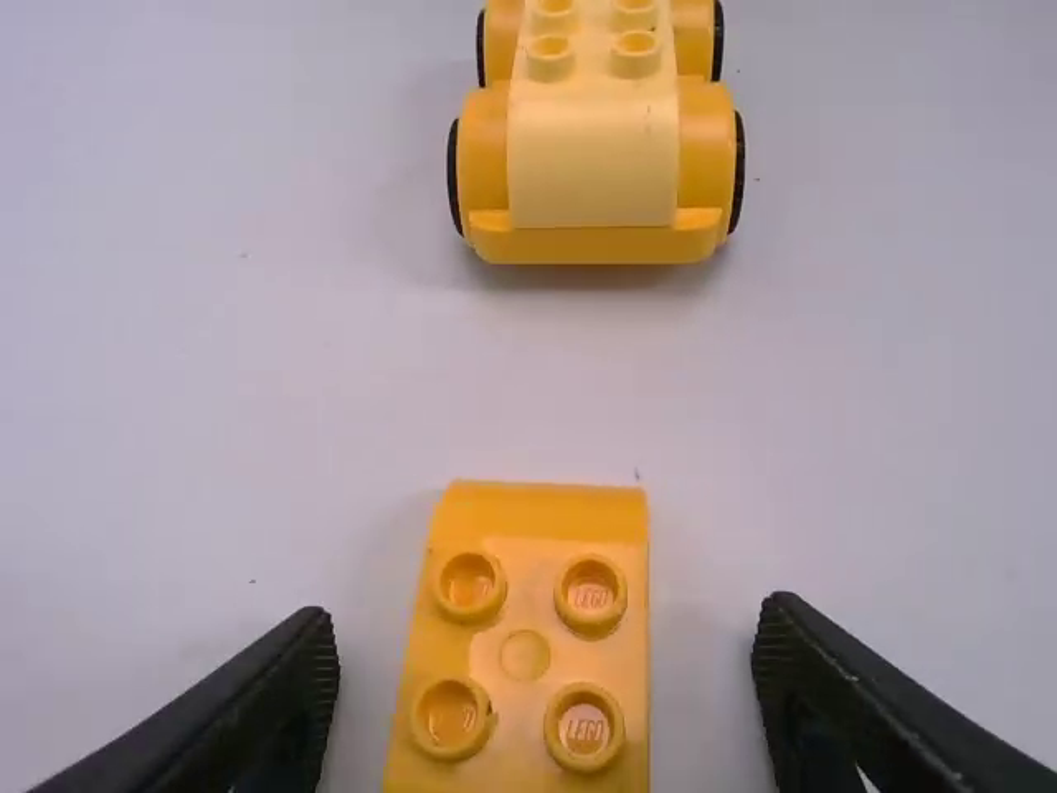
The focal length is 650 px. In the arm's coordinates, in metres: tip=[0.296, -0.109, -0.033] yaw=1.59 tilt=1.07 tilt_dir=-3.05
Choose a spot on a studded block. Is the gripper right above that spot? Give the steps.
Studded block: at (532, 636)
Going straight down, the gripper lands at: (546, 636)
Offset right in the image ≈ -0.001 m
Offset up in the image ≈ -0.003 m
Image right, in the arm's axes = (cos(yaw), sin(yaw)) = (cos(1.59), sin(1.59)) = (-0.019, 1.000)
Image up, in the arm's axes = (-sin(yaw), cos(yaw)) = (-1.000, -0.019)
Move = offset right · image right + offset up · image up = -0.001 · (-0.019, 1.000) + (-0.003) · (-1.000, -0.019) = (0.003, -0.001) m
Target = tip + move = (0.296, -0.109) + (0.003, -0.001) = (0.299, -0.110) m
Distance to move = √(0.003² + (-0.001)²) = 0.003 m
Lined up (within 0.02 m)? 0.003 < 0.02, so yes
